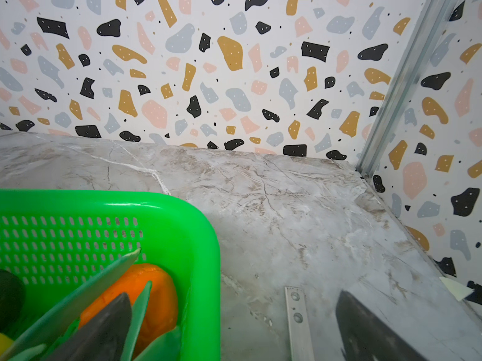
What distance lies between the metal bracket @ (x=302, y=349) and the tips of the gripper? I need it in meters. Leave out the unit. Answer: 0.129
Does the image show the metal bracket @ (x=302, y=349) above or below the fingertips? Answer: below
